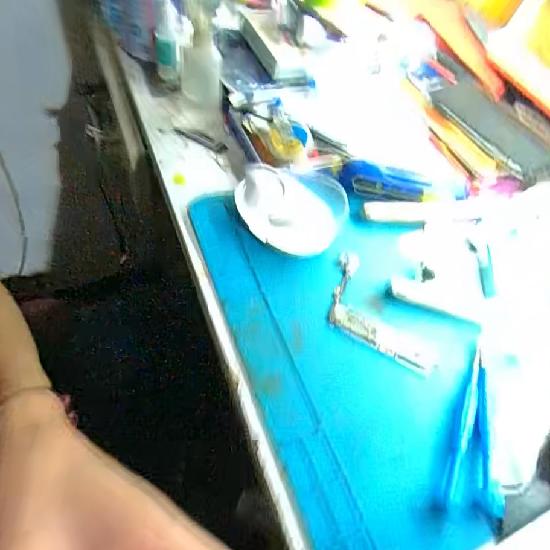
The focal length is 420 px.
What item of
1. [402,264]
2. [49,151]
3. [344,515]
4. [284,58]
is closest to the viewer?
[344,515]

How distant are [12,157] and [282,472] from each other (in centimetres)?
85.3

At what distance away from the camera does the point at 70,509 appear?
0.629 ft

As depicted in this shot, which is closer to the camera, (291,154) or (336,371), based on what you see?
(336,371)

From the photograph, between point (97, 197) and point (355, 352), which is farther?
point (97, 197)

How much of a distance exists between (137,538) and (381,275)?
0.237 m

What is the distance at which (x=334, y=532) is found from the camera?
23.6 centimetres

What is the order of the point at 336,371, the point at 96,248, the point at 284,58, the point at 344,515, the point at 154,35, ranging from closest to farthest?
the point at 344,515 < the point at 336,371 < the point at 154,35 < the point at 284,58 < the point at 96,248

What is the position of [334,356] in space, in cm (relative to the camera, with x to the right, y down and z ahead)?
(4.3, 5.8, 29.8)

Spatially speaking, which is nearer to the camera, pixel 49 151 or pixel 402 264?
pixel 402 264

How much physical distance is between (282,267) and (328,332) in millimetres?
62

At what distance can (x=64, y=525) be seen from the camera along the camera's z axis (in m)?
0.187

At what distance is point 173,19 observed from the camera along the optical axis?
43.9 cm

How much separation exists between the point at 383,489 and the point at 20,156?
88.2 cm

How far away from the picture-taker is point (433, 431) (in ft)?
0.890

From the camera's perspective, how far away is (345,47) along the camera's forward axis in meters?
0.477

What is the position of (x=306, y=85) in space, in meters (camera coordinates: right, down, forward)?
(0.036, -0.209, 0.448)

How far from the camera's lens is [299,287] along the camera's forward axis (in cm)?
31.9

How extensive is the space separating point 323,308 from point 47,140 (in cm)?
72.7

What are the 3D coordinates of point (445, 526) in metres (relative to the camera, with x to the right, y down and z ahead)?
(0.098, 0.143, 0.242)

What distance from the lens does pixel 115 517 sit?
0.636 ft

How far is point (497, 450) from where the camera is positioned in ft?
0.880

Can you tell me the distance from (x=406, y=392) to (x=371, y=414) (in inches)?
1.20
